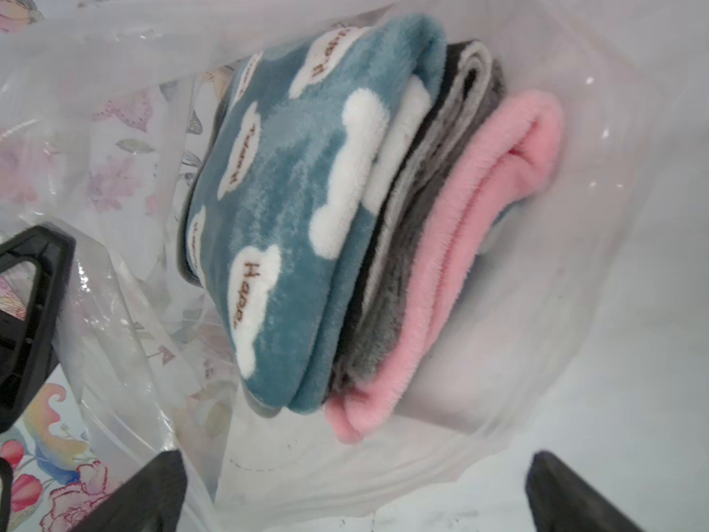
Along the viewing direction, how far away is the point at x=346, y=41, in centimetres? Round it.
Relative to the camera, the point at x=346, y=41 sits at a depth of 21 centimetres.
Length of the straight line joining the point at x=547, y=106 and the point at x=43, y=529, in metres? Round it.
In the real scene, the point at x=547, y=106 and the point at x=43, y=529 are separated by 0.75 metres, point to point.
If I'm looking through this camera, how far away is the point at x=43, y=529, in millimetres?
The z-distance from the camera to the point at x=43, y=529 is 494 millimetres.
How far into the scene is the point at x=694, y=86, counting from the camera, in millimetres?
The point at x=694, y=86 sits 169 millimetres from the camera.
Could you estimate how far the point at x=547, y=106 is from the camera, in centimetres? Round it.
From where the picture was taken, the point at x=547, y=106 is about 20 centimetres away.
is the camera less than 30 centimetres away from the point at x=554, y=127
yep
